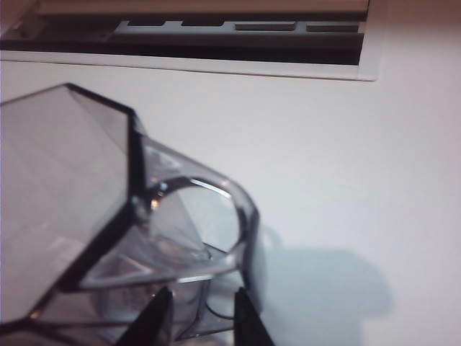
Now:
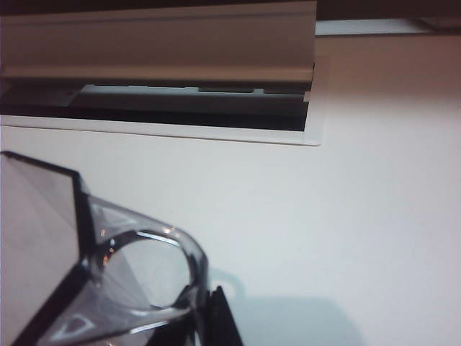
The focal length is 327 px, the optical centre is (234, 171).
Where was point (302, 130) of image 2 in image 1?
[357, 63]
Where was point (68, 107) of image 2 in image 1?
[107, 43]
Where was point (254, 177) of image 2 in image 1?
[303, 114]
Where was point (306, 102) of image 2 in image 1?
[361, 34]
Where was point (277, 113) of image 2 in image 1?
[328, 46]
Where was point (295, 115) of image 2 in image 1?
[349, 48]
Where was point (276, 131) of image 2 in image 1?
[328, 65]
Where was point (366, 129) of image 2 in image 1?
[429, 62]
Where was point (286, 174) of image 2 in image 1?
[338, 110]
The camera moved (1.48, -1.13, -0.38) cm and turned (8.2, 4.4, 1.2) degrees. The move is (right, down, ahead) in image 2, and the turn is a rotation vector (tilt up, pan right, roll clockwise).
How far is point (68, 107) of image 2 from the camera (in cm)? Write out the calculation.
In image 1: (107, 43)
Lens distortion: small
Corrected for the turn = (107, 43) rotated by (-8.2, -4.4, -1.2) degrees = (81, 94)
Parallax in x = 81 - 68 = 13 px
Pixels from centre = 81 - 234 = -153 px
Depth = (focal length * move right - pixels from centre * move ahead) / parallax = (327 * 1.48 - (-153) * (-0.38)) / 13 = (483.96 - 58.14) / 13 = 425.82 / 13 = 32.8 cm
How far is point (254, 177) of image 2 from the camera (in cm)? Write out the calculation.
In image 1: (303, 114)
Lens distortion: small
Corrected for the turn = (303, 114) rotated by (-8.2, -4.4, -1.2) degrees = (276, 161)
Parallax in x = 276 - 254 = 22 px
Pixels from centre = 276 - 234 = 42 px
Depth = (focal length * move right - pixels from centre * move ahead) / parallax = (327 * 1.48 - 42 * (-0.38)) / 22 = (483.96 - (-15.96)) / 22 = 499.92 / 22 = 22.7 cm
